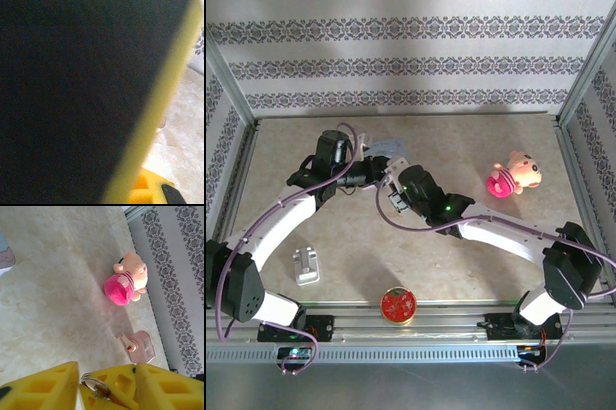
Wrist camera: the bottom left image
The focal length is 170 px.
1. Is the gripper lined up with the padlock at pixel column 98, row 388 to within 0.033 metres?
yes
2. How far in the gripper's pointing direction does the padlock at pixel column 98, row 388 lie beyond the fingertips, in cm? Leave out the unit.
0.6
